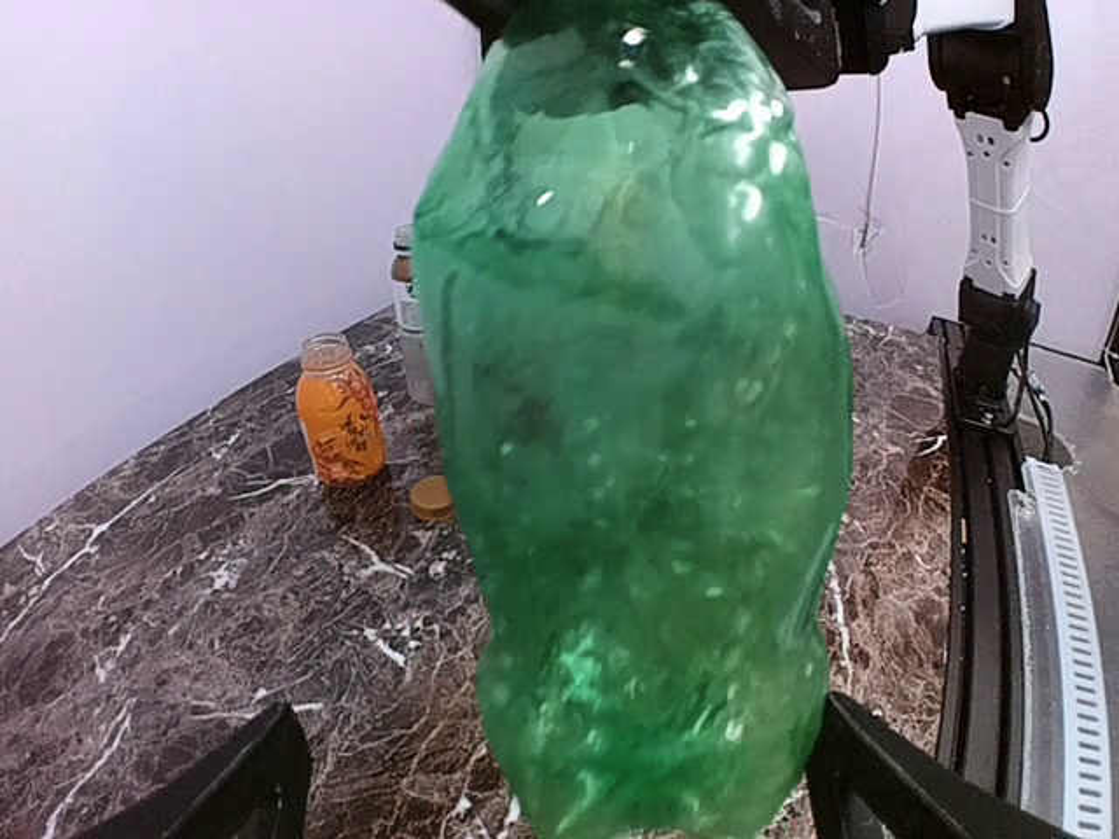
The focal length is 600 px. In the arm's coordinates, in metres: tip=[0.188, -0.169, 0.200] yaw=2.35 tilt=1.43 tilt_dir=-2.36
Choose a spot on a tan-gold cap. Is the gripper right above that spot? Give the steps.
Tan-gold cap: pixel (432, 506)
Going straight down, the gripper lands at: (559, 739)
Error right in the image ≈ -0.094 m
Error up in the image ≈ 0.282 m
Image right, in the arm's axes = (cos(yaw), sin(yaw)) = (cos(2.35), sin(2.35)) = (-0.703, 0.711)
Image up, in the arm's axes = (-sin(yaw), cos(yaw)) = (-0.711, -0.703)
Move = error right * image right + error up * image up = -0.094 * (-0.703, 0.711) + 0.282 * (-0.711, -0.703) = (-0.134, -0.265) m
Target = tip + move = (0.188, -0.169) + (-0.134, -0.265) = (0.054, -0.434) m
Length of the move = sqrt((-0.134)^2 + (-0.265)^2) = 0.297 m
Lined up (within 0.02 m)? 0.297 >= 0.02, so no
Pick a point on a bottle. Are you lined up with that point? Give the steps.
Bottle: pixel (336, 402)
Going straight down, the gripper lands at: (559, 739)
Error right in the image ≈ -0.163 m
Error up in the image ≈ 0.317 m
Image right, in the arm's axes = (cos(yaw), sin(yaw)) = (cos(2.35), sin(2.35)) = (-0.703, 0.711)
Image up, in the arm's axes = (-sin(yaw), cos(yaw)) = (-0.711, -0.703)
Move = error right * image right + error up * image up = -0.163 * (-0.703, 0.711) + 0.317 * (-0.711, -0.703) = (-0.111, -0.339) m
Target = tip + move = (0.188, -0.169) + (-0.111, -0.339) = (0.077, -0.508) m
Length of the move = sqrt((-0.111)^2 + (-0.339)^2) = 0.357 m
Lined up (within 0.02 m)? 0.357 >= 0.02, so no
